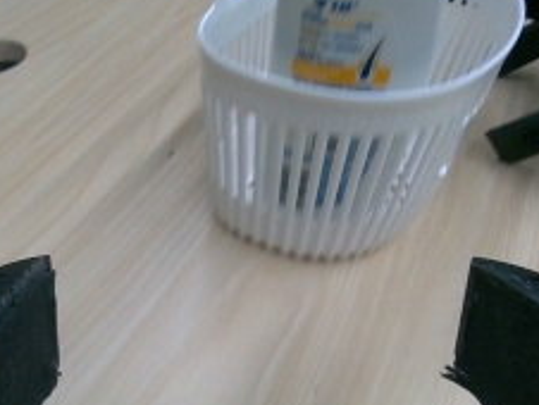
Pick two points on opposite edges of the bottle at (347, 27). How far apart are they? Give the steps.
True size ≈ 5.5 cm
Edges: (275, 27), (437, 27)
Size in the image = 437 - 275 = 162 px
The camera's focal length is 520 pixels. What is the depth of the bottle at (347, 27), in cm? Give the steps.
Distance = focal length × true size / size in the image = 520 × 5.5 / 162 = 17.7 cm
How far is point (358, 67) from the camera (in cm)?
18.4
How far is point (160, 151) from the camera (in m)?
0.31
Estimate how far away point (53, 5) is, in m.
0.43
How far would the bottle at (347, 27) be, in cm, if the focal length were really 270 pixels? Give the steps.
Distance = focal length × true size / size in the image = 270 × 5.5 / 162 = 9.2 cm
